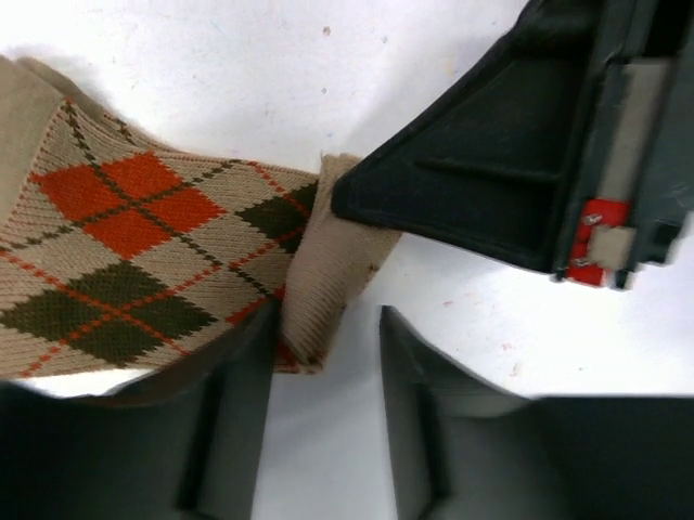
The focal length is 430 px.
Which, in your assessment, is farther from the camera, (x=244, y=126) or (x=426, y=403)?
(x=244, y=126)

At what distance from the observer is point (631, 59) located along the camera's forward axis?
0.09 m

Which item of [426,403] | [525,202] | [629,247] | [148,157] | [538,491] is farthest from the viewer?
[148,157]

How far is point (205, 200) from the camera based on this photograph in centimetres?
14.8

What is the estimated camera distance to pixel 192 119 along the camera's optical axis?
0.494 feet

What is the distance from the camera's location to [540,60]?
0.11m

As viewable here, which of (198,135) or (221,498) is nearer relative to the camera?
(221,498)

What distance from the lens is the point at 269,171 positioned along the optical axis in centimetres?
15.7

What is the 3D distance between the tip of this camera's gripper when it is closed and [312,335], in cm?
1.0

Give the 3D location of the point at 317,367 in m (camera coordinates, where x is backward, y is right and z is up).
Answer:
(-0.159, -0.011, -0.039)

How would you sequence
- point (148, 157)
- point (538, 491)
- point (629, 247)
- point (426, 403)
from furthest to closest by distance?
point (148, 157) → point (629, 247) → point (426, 403) → point (538, 491)

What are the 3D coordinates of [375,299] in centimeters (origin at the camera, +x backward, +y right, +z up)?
(-18.3, 1.3, -1.6)

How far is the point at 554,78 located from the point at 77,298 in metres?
0.16

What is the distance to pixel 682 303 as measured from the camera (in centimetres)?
26.0

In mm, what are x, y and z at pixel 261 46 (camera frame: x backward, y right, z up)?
(-157, -31, 81)

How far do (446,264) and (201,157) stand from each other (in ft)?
0.37

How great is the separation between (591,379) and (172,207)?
233 mm

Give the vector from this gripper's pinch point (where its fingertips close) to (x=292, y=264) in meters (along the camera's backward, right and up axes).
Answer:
(-0.008, -0.014, 0.017)

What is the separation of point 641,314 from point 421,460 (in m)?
0.23

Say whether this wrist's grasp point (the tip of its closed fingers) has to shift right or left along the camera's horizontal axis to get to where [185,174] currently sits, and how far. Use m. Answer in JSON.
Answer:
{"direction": "left", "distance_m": 0.049}

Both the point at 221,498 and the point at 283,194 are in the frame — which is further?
the point at 283,194

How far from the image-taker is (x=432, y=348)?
0.332 ft

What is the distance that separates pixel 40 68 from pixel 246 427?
0.413ft

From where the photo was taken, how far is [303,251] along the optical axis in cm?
15.5

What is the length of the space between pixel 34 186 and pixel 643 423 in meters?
0.16

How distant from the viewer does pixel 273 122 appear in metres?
0.16

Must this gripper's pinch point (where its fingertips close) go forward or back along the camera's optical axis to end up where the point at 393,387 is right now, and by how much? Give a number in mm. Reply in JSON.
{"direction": "back", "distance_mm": 31}
